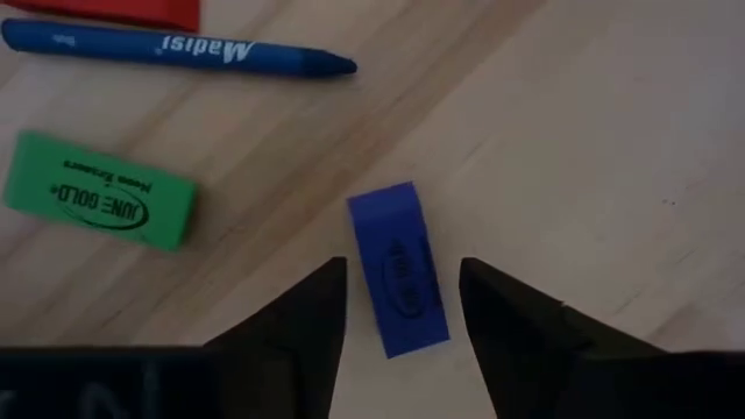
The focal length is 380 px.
lateral correction for the blue crayon at (146,47) ... Left.
lateral correction for the small red eraser block at (167,19) ... Left.
lateral correction for the small green eraser block at (71,185) ... Left.
required vertical TCP shift to the small red eraser block at (167,19), wrist frame ... Up by 2.7 in.
the small red eraser block at (167,19) forward offset from the fingertips along the tool axis ... 0.5 in.
